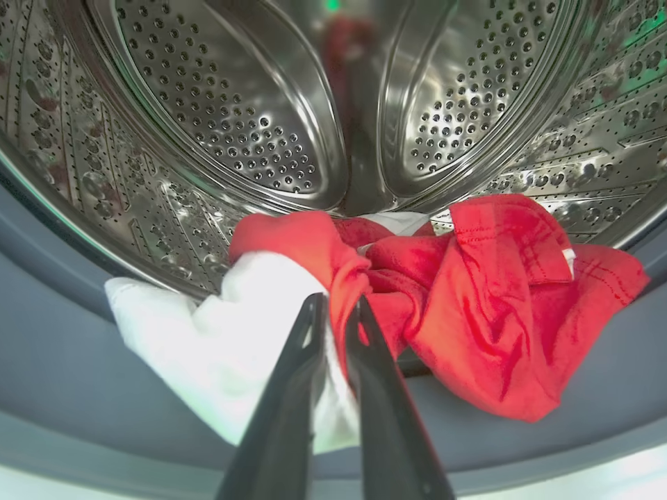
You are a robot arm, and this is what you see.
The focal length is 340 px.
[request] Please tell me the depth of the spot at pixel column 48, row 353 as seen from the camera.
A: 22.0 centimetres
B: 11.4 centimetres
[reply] B
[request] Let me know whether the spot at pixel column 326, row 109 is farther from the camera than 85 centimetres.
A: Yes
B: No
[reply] B
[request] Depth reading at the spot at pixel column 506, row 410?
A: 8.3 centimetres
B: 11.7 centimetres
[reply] B
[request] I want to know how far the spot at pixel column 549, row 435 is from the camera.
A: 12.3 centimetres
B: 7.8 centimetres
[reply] A
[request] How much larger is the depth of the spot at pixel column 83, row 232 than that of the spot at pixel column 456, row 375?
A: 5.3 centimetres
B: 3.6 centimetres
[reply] B
